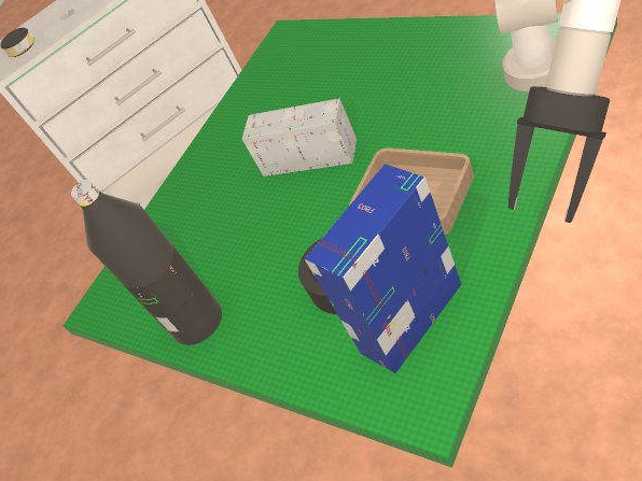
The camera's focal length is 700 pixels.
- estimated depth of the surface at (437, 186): 42.6 inches
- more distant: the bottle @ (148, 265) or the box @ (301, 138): The box
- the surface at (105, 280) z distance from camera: 47.7 inches
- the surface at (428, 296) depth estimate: 35.5 inches
